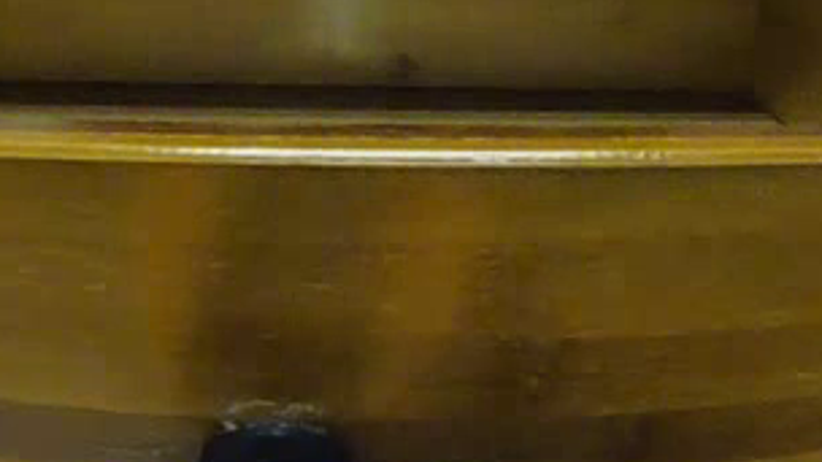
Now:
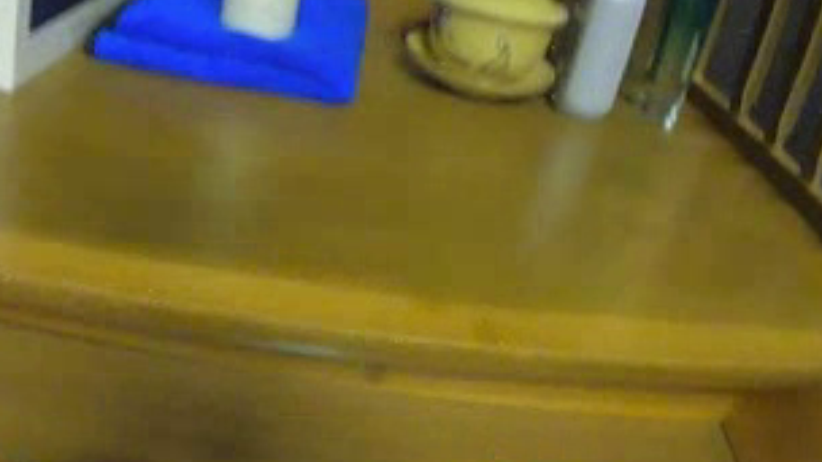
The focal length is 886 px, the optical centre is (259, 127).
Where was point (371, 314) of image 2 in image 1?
out of view
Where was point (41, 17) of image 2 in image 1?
out of view
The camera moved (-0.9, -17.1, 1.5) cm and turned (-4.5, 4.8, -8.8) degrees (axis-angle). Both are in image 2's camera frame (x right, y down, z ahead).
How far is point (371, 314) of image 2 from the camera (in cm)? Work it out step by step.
Match in image 1: out of view, so can't triangulate
Depth by eye ≈ 28.4 cm
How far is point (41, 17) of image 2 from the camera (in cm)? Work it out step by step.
Match in image 1: out of view, so can't triangulate
Depth by eye ≈ 41.2 cm
